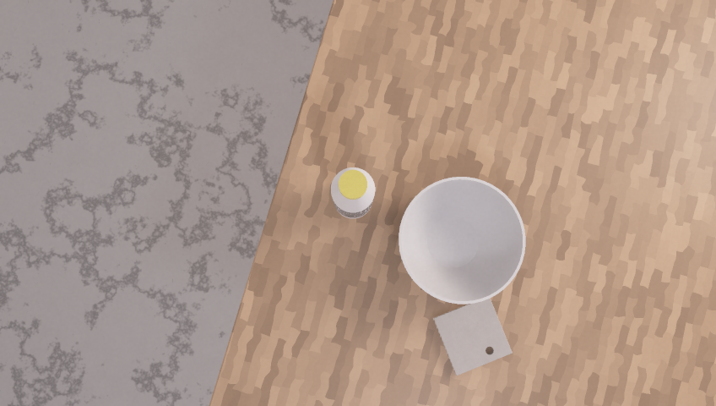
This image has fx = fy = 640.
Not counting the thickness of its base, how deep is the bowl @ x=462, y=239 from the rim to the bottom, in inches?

about 2.7 in

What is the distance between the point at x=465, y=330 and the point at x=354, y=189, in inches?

about 9.9 in

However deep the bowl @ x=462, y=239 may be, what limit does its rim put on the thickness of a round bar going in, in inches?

about 5.5 in

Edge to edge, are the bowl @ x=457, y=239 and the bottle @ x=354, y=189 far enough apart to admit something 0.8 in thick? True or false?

true

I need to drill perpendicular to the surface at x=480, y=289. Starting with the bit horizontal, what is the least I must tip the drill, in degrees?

about 23°

